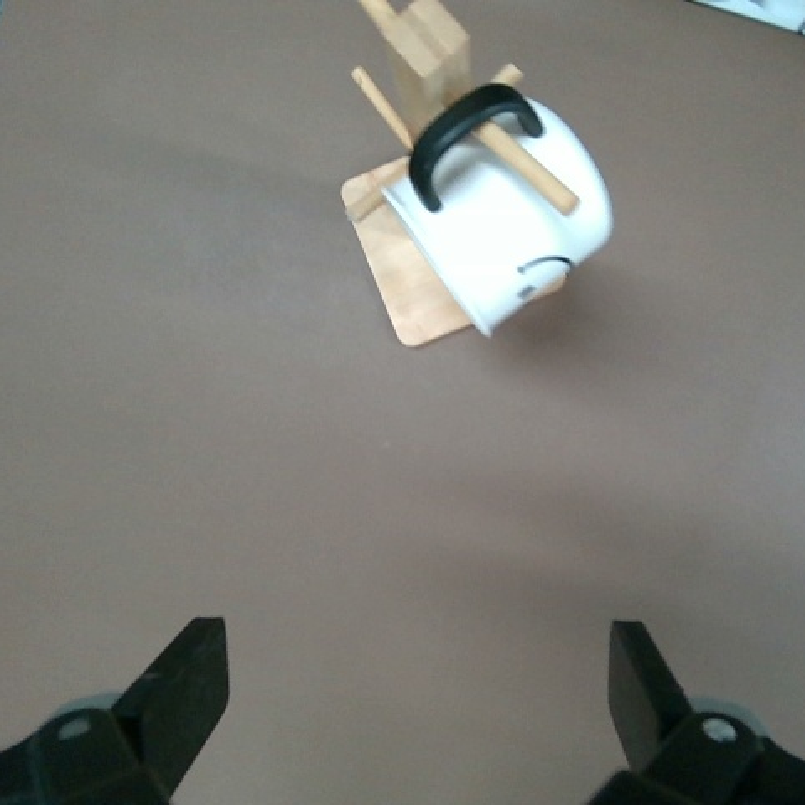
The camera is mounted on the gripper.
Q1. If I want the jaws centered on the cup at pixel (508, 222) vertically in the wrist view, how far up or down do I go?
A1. 0.136 m up

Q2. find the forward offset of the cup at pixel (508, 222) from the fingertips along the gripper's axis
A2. About 0.145 m

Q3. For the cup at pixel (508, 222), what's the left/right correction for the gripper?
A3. 0.033 m to the right

